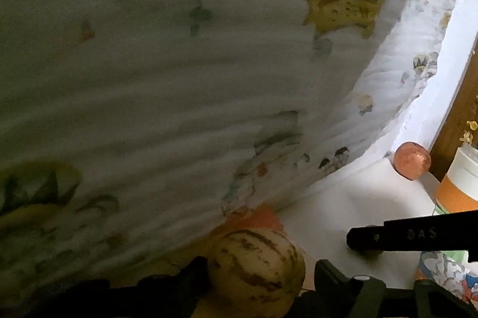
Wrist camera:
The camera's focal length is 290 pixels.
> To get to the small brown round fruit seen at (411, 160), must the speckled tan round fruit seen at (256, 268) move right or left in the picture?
right
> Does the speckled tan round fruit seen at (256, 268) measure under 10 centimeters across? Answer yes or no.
yes
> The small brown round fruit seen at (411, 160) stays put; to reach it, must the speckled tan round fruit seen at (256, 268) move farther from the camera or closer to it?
farther
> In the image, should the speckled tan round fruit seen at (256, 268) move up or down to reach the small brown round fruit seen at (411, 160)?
up
